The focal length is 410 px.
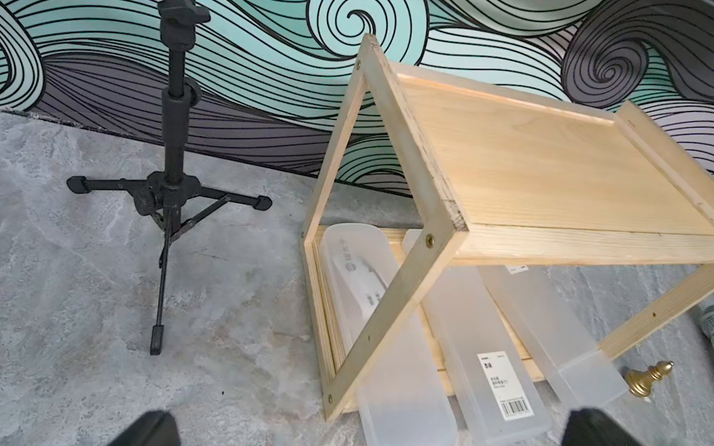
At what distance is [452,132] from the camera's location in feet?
0.93

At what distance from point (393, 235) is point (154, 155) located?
0.28 metres

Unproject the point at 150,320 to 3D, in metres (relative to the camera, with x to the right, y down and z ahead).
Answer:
(-0.172, 0.075, 0.352)

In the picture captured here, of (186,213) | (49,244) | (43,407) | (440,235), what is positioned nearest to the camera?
(440,235)

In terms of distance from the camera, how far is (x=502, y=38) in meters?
0.45

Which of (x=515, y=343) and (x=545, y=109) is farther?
(x=515, y=343)

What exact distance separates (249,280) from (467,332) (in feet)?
0.70

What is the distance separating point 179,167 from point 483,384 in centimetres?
30.8

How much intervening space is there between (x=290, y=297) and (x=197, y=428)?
0.13 meters

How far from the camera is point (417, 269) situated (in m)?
0.22

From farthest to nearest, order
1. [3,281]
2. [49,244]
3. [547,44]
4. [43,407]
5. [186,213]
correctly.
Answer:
[547,44]
[186,213]
[49,244]
[3,281]
[43,407]

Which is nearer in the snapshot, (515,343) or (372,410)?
(372,410)

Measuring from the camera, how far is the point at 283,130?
514 millimetres

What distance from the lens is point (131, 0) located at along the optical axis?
400mm

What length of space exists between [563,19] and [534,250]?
345 mm

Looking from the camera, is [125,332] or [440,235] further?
[125,332]

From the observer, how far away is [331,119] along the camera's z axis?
0.51 m

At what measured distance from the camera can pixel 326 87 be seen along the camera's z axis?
0.48 m

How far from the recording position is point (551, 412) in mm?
421

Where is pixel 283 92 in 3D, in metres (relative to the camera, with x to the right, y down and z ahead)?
(-0.087, -0.147, 0.481)

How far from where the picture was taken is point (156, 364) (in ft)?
1.09

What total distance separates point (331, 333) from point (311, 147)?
0.25 metres

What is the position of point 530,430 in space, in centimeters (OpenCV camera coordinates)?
(14.5, 16.1, 34.3)
